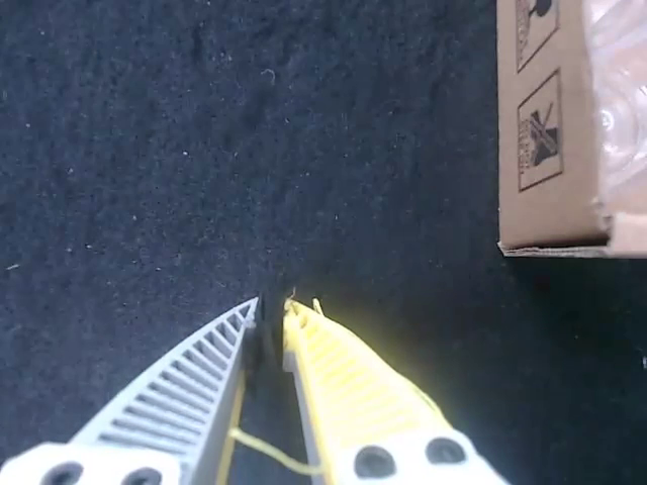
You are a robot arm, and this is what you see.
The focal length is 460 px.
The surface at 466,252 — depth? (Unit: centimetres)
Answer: approx. 14.2 cm
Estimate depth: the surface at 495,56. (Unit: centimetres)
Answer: approx. 14.6 cm
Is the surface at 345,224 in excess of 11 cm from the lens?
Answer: yes
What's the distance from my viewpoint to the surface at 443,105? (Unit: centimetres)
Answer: approx. 14.5 cm
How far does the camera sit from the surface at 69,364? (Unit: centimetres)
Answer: approx. 14.5 cm
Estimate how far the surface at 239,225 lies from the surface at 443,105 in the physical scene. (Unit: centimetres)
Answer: approx. 7.5 cm
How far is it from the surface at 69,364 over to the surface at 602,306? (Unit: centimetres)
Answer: approx. 16.5 cm
